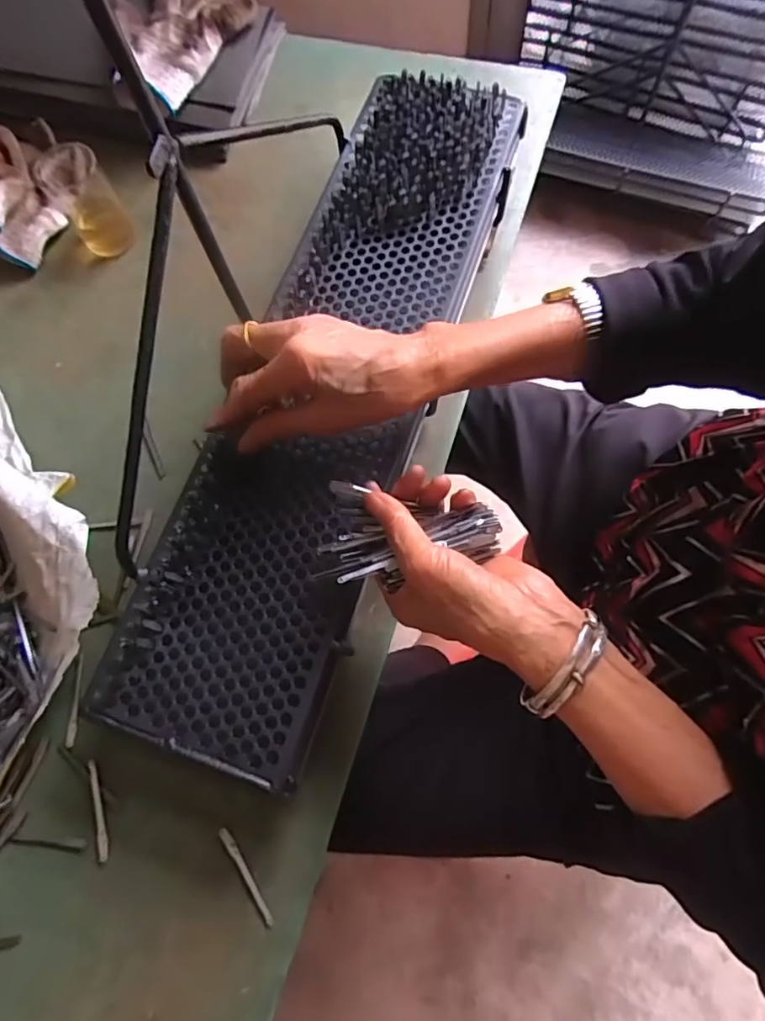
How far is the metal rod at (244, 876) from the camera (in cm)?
36.8
